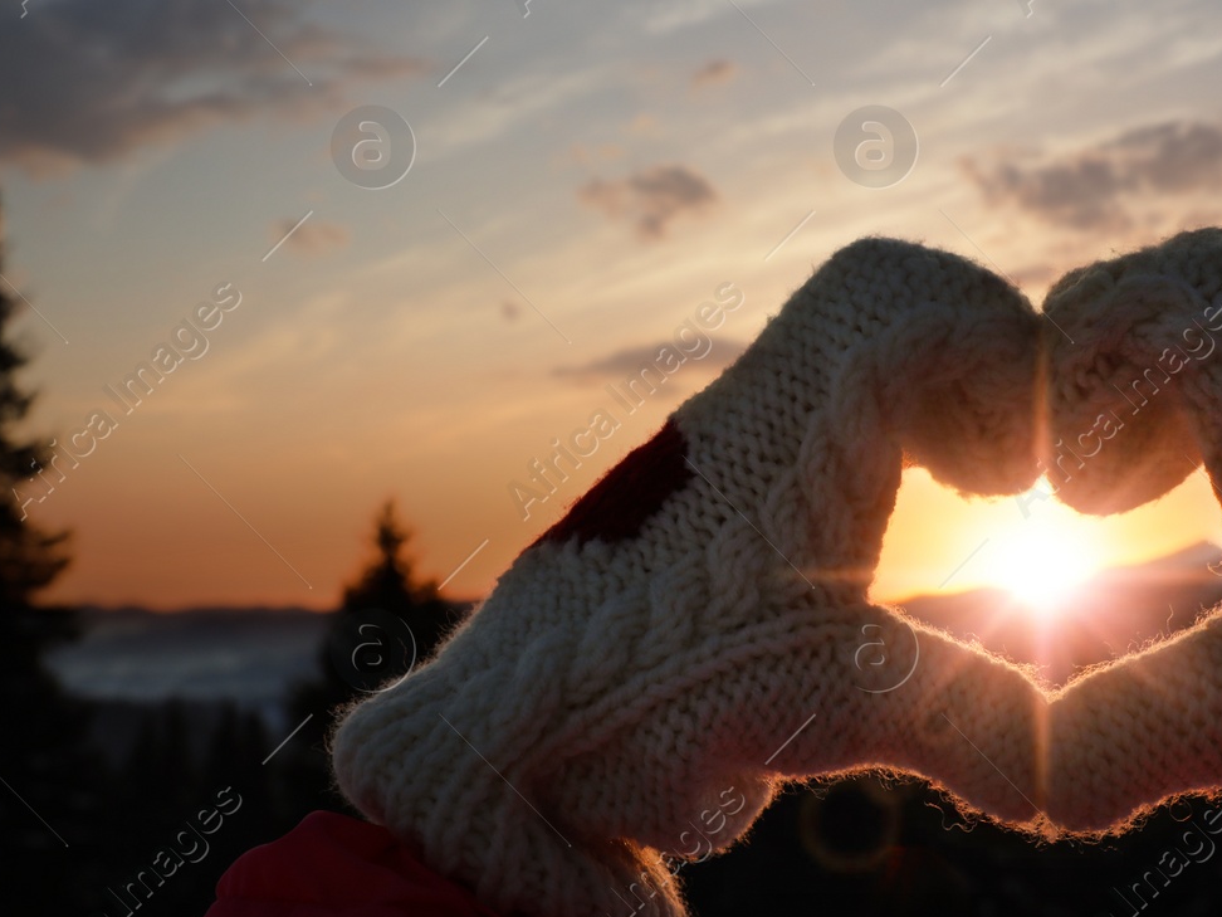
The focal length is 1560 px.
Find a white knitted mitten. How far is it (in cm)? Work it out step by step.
Position in the image: (724, 620)
Endpoints: (459, 879), (1032, 312)
Size in the image = sqrt((1032 - 459)**2 + (879 - 312)**2) = 806 px
Real size ~ 21.0 cm
Depth = focal length * real size / size in the image = 1560 * 21.0 / 806 = 40.6 cm
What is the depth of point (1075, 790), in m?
0.398
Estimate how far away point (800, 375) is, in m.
0.411
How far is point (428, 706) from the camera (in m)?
0.412
